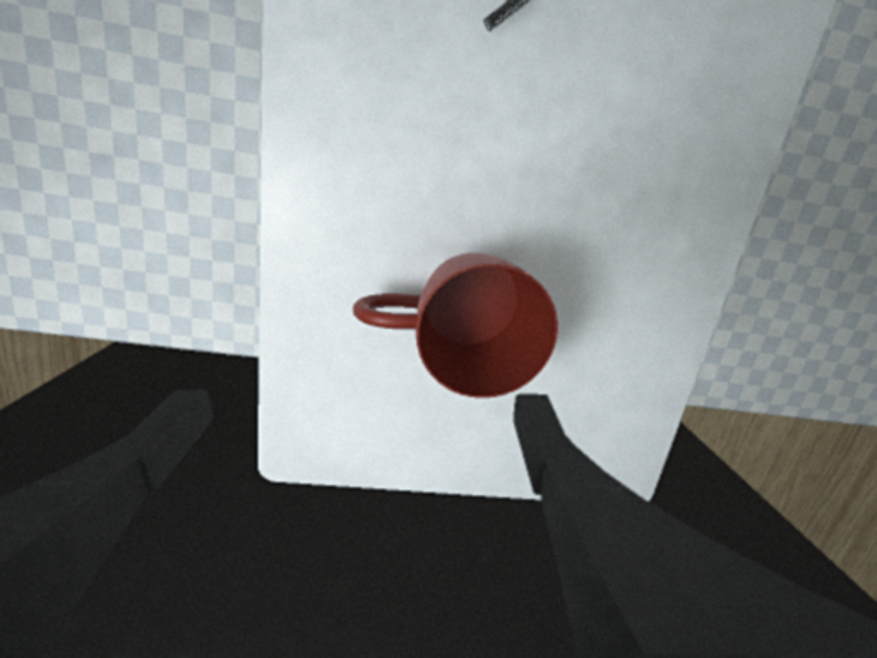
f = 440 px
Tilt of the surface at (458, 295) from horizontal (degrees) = 0°
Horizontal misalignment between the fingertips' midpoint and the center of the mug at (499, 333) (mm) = 65 mm
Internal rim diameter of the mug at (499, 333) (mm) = 79 mm
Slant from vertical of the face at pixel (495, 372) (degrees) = 4°
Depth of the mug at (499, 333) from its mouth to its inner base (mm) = 68 mm
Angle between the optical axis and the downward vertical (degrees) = 20°
